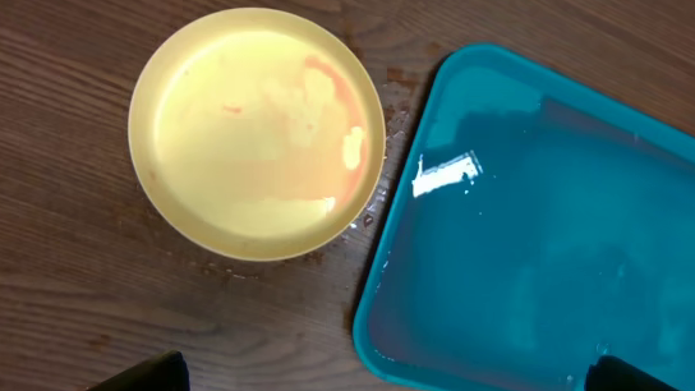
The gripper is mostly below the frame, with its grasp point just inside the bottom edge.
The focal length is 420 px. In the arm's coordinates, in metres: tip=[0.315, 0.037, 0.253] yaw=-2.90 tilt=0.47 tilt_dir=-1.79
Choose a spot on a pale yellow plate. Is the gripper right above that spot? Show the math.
Pale yellow plate: at (257, 129)
Spot straight below the gripper: (318, 255)
Gap right in the picture: about -0.049 m
Gap up in the picture: about 0.100 m
Picture right, in the arm's axes = (cos(yaw), sin(yaw)) = (cos(-2.90), sin(-2.90)) = (-0.971, -0.239)
Picture up, in the arm's axes = (-sin(yaw), cos(yaw)) = (0.239, -0.971)
Move = gap right * picture right + gap up * picture up = -0.049 * (-0.971, -0.239) + 0.100 * (0.239, -0.971) = (0.071, -0.085) m
New position = tip + move = (0.315, 0.037) + (0.071, -0.085) = (0.386, -0.048) m
Distance to move = sqrt(0.071^2 + (-0.085)^2) = 0.111 m
Lined up (within 0.02 m)? 0.111 >= 0.02, so no
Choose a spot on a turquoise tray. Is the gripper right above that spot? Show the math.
Turquoise tray: at (579, 266)
Spot straight below the gripper: (318, 255)
Gap right in the picture: about 0.249 m
Gap up in the picture: about -0.014 m
Picture right, in the arm's axes = (cos(yaw), sin(yaw)) = (cos(-2.90), sin(-2.90)) = (-0.971, -0.239)
Picture up, in the arm's axes = (-sin(yaw), cos(yaw)) = (0.239, -0.971)
Move = gap right * picture right + gap up * picture up = 0.249 * (-0.971, -0.239) + (-0.014) * (0.239, -0.971) = (-0.245, -0.046) m
New position = tip + move = (0.315, 0.037) + (-0.245, -0.046) = (0.070, -0.009) m
Distance to move = sqrt((-0.245)^2 + (-0.046)^2) = 0.249 m
Lined up (within 0.02 m)? 0.249 >= 0.02, so no
